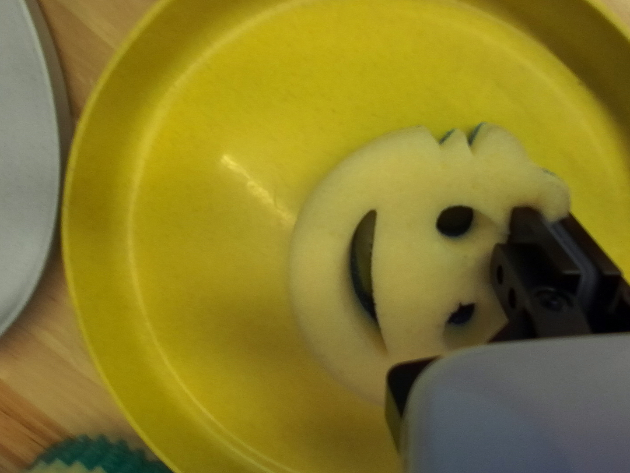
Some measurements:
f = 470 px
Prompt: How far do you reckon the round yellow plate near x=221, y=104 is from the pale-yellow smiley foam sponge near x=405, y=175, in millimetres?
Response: That's roughly 85 millimetres.

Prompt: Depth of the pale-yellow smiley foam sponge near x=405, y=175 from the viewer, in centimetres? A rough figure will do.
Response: Close to 16 centimetres.

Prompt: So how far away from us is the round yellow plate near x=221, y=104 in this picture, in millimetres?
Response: That's 195 millimetres.

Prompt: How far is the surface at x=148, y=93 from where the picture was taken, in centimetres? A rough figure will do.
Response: Around 19 centimetres.

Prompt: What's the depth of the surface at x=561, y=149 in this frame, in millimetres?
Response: The surface at x=561, y=149 sits about 172 millimetres away.

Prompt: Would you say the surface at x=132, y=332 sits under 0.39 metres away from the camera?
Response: yep

